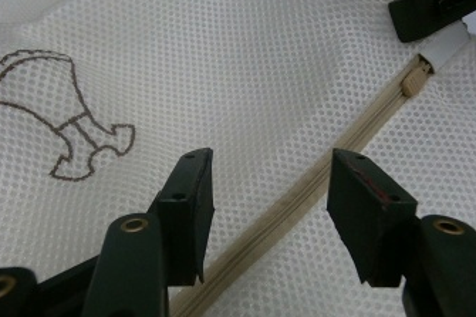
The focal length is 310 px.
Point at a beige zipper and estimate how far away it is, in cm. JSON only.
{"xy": [196, 297], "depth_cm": 12.0}
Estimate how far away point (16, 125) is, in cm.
15.8
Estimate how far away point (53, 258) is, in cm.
13.1
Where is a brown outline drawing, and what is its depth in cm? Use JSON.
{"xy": [27, 54], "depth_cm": 17.3}
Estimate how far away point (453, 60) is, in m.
0.191
